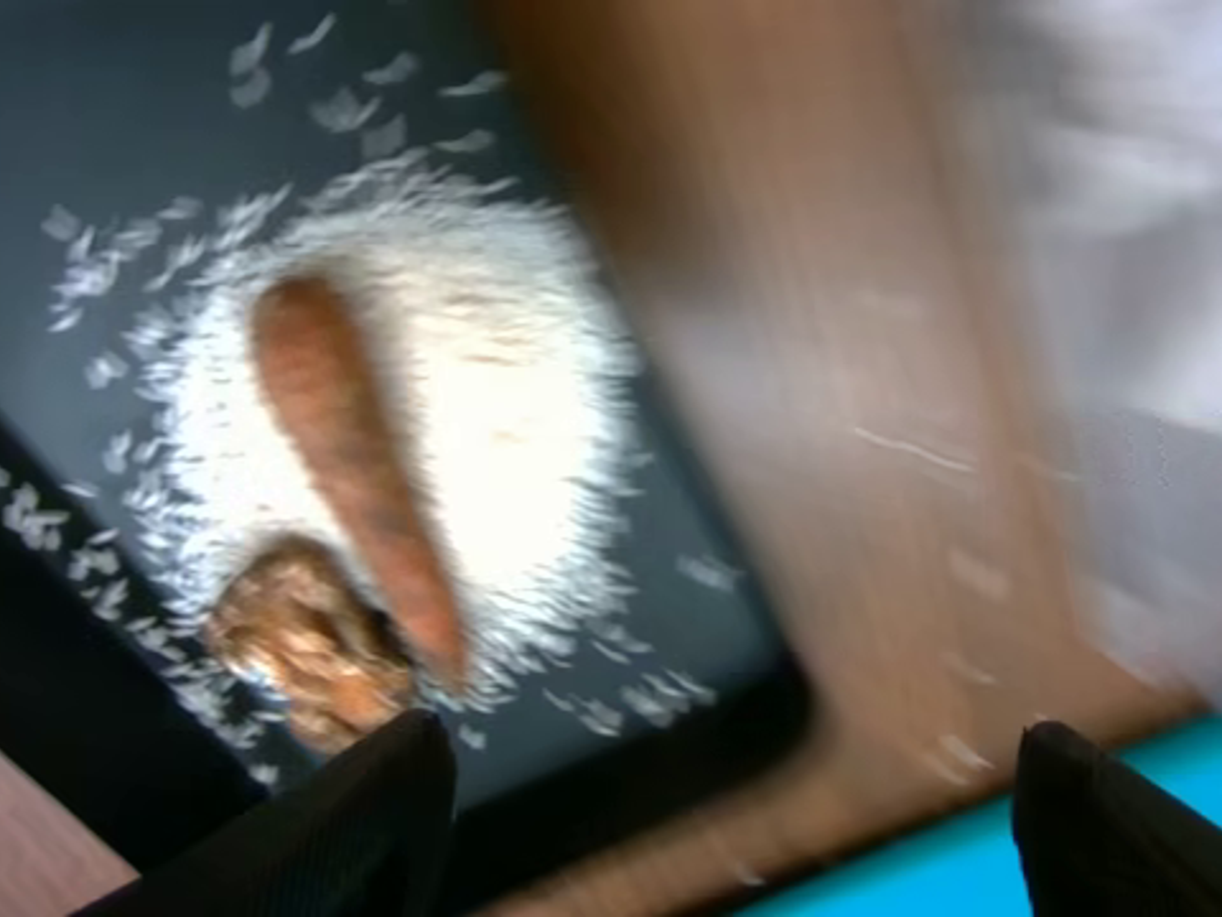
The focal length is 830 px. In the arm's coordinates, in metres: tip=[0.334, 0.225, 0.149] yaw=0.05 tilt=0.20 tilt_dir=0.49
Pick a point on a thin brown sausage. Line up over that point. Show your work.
Thin brown sausage: pixel (316, 378)
Going straight down, the gripper lands at: (638, 392)
Offset right in the image ~ -0.082 m
Offset up in the image ~ 0.009 m
Image right, in the arm's axes = (cos(yaw), sin(yaw)) = (cos(0.05), sin(0.05)) = (0.999, 0.050)
Image up, in the arm's axes = (-sin(yaw), cos(yaw)) = (-0.050, 0.999)
Move = offset right * image right + offset up * image up = -0.082 * (0.999, 0.050) + 0.009 * (-0.050, 0.999) = (-0.082, 0.005) m
Goal = tip + move = (0.334, 0.225) + (-0.082, 0.005) = (0.252, 0.230) m
Length of the move = sqrt((-0.082)**2 + 0.005**2) = 0.082 m
Lined up already (within 0.02 m)? 0.082 >= 0.02, so no
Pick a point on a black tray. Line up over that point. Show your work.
Black tray: pixel (80, 115)
Going straight down, the gripper lands at: (638, 392)
Offset right in the image ~ -0.124 m
Offset up in the image ~ 0.070 m
Image right, in the arm's axes = (cos(yaw), sin(yaw)) = (cos(0.05), sin(0.05)) = (0.999, 0.050)
Image up, in the arm's axes = (-sin(yaw), cos(yaw)) = (-0.050, 0.999)
Move = offset right * image right + offset up * image up = -0.124 * (0.999, 0.050) + 0.070 * (-0.050, 0.999) = (-0.127, 0.064) m
Goal = tip + move = (0.334, 0.225) + (-0.127, 0.064) = (0.207, 0.289) m
Length of the move = sqrt((-0.127)**2 + 0.064**2) = 0.142 m
Lined up already (within 0.02 m)? 0.142 >= 0.02, so no
